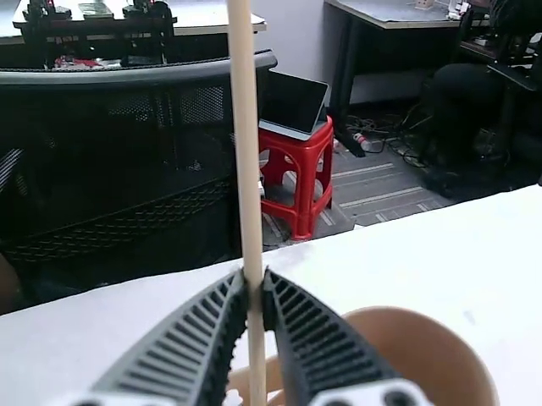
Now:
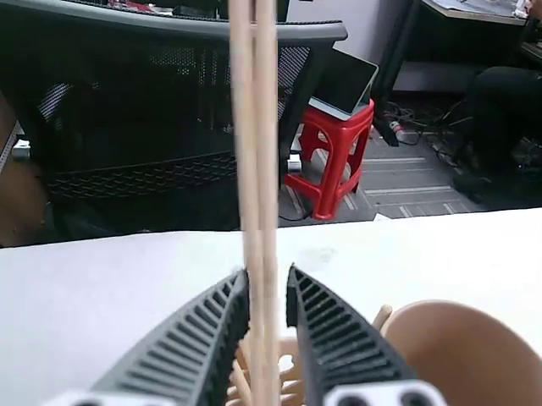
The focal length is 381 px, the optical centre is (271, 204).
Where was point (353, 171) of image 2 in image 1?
[325, 187]
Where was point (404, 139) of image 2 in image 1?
[369, 148]
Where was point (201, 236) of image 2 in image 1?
[164, 279]
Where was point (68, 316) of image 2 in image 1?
[31, 387]
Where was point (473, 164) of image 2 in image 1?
[439, 162]
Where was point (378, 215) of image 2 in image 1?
[356, 226]
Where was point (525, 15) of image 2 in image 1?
[458, 17]
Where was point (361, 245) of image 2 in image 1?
[326, 261]
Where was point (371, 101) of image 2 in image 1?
[328, 117]
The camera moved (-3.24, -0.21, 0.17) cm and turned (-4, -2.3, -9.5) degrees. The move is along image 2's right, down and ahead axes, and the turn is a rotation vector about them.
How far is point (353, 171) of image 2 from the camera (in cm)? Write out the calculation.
Match in image 1: (325, 187)
Lens distortion: small
Corrected for the turn = (325, 187) rotated by (4, 2.3, 9.5) degrees = (345, 171)
Shift in x = 345 - 353 = -8 px, too small to triangulate
Estimated depth ≈ 153.7 cm
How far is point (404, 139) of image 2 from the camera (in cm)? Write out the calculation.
Match in image 1: (369, 148)
Lens distortion: small
Corrected for the turn = (369, 148) rotated by (4, 2.3, 9.5) degrees = (397, 139)
Shift in x = 397 - 404 = -7 px, too small to triangulate
Estimated depth ≈ 197.1 cm
